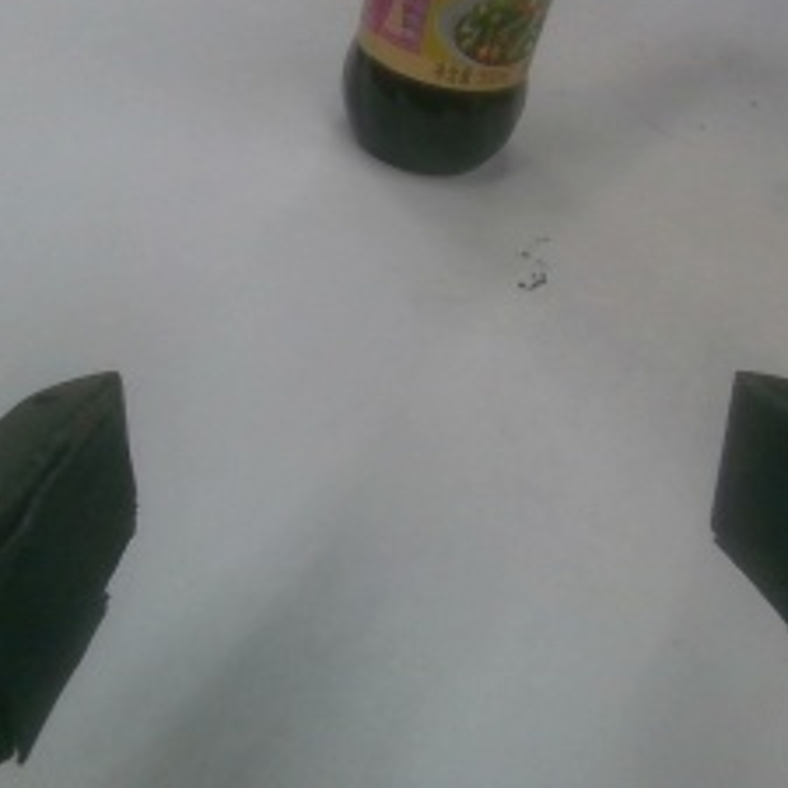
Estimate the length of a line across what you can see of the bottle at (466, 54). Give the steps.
Real size ≈ 5.6 cm
Opposite edges: (360, 29), (527, 69)
Size in pixels = √((527 − 360)² + (69 − 29)²) = 172 px
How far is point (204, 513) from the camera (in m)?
0.17
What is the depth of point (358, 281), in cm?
23.0
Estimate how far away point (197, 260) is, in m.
0.23
